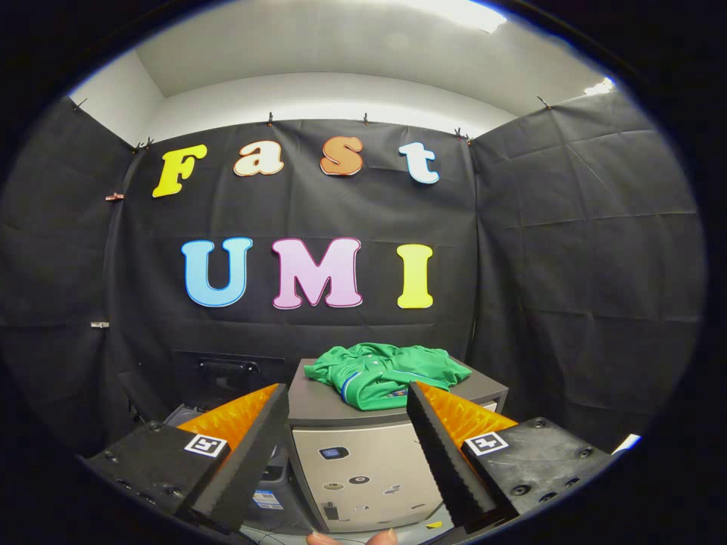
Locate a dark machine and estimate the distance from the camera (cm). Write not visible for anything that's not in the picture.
[229, 375], 54 centimeters
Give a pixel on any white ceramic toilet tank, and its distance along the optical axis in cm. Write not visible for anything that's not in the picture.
not visible
